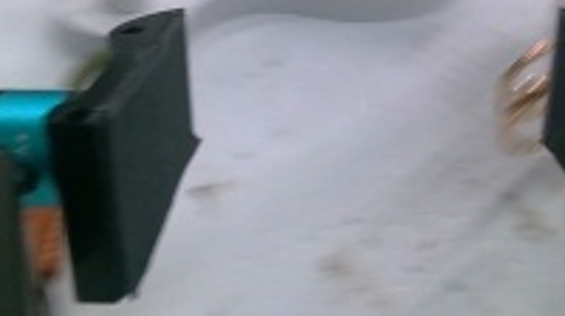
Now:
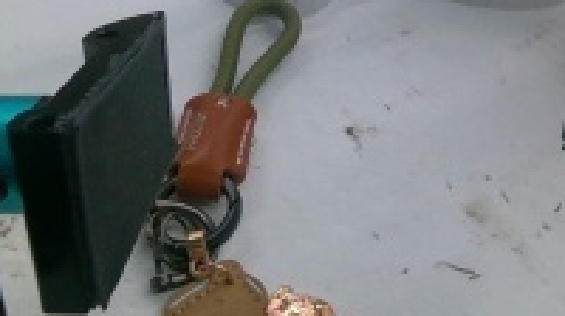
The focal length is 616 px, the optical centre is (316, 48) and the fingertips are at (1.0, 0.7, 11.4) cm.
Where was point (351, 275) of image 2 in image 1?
out of view
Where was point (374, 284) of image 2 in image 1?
out of view
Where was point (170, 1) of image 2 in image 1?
[10, 64]
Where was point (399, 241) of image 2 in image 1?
[246, 314]
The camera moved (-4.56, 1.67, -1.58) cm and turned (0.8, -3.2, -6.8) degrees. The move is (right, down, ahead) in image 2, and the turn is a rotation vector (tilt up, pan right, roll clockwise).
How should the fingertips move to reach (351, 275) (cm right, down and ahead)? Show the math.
Same point in image 1: out of view, so can't triangulate
Depth by eye: about 18.0 cm
Right of the camera = (x - centre x) * depth / focal length = (351 - 316) * 18.0 / 616 = 1.0 cm
Down from the camera = (y - centre y) * depth / focal length = (275 - 48) * 18.0 / 616 = 6.6 cm
From the fingertips = (right, down, depth) - fingertips = (1.0, 6.6, 18.0) - (1.0, 0.7, 11.4) = (0.0, 5.9, 6.6) cm
Would the fingertips close on that exact spot? no
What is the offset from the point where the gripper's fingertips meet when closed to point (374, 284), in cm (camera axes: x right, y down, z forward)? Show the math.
Same point in image 1: out of view, so can't triangulate
Depth by eye: about 17.9 cm
Right of the camera = (x - centre x) * depth / focal length = (374 - 316) * 17.9 / 616 = 1.7 cm
Down from the camera = (y - centre y) * depth / focal length = (284 - 48) * 17.9 / 616 = 6.9 cm
From the fingertips = (right, down, depth) - fingertips = (1.7, 6.9, 17.9) - (1.0, 0.7, 11.4) = (0.7, 6.2, 6.5) cm
Would the fingertips close on that exact spot? no
